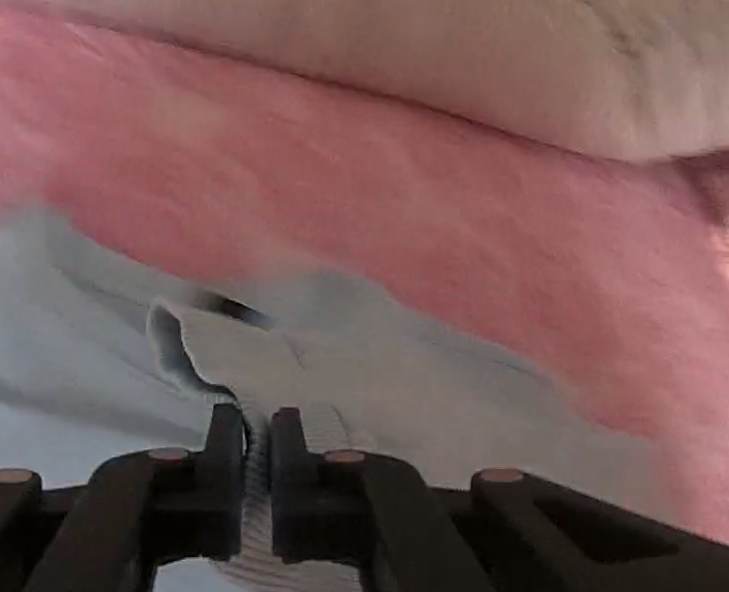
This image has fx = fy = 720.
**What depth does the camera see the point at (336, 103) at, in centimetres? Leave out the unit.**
46.4

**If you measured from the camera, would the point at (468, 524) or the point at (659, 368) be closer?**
point at (468, 524)

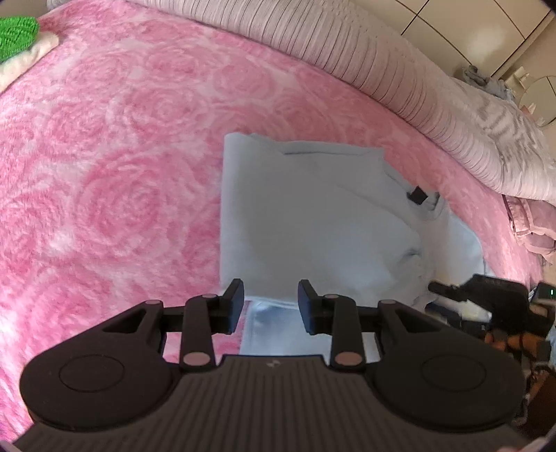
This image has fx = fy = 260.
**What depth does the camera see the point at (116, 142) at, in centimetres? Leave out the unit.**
23.6

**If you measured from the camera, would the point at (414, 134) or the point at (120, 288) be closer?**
point at (120, 288)

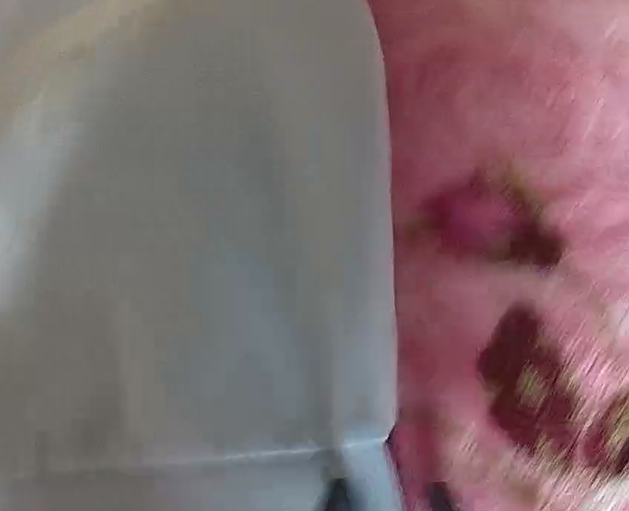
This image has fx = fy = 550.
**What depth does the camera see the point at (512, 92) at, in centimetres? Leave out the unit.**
20.4

